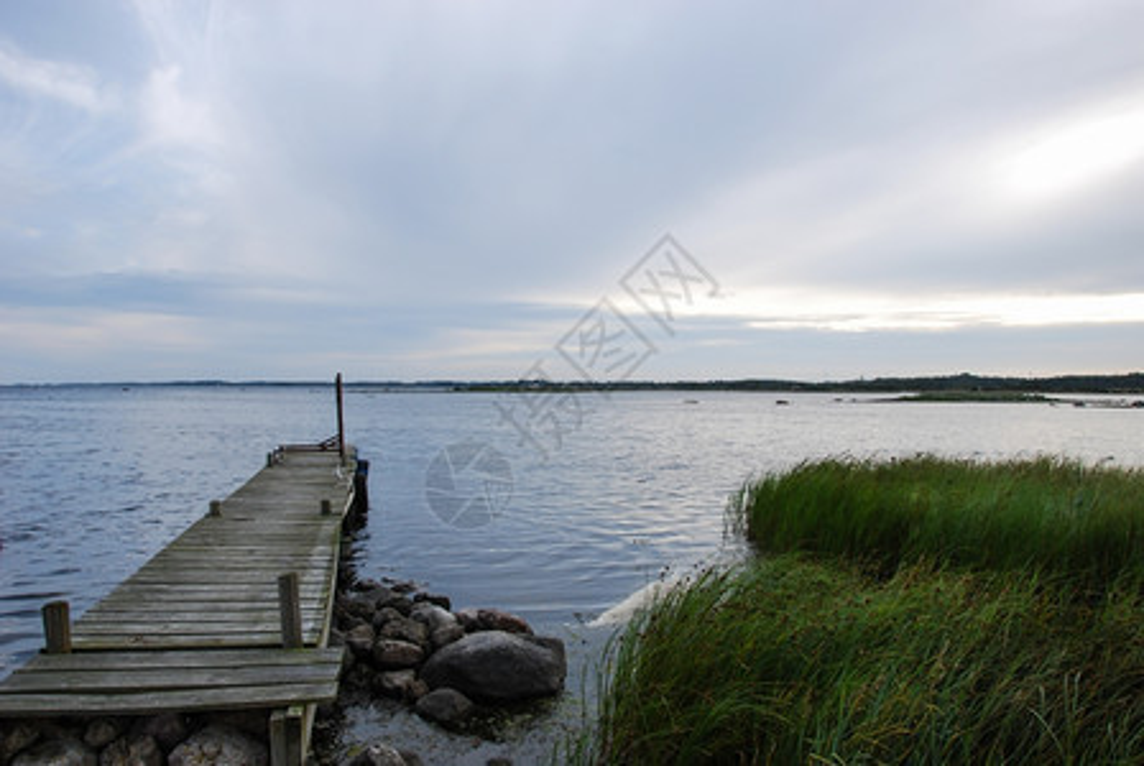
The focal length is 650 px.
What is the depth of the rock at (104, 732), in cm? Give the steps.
Endpoints: (87, 744), (123, 719)
Real size: about 30.9 cm
Apparent size = sqrt((123 - 87)^2 + (744 - 719)^2) = 44 px
Depth = focal length * real size / apparent size = 650 * 30.9 / 44 = 456.5 cm
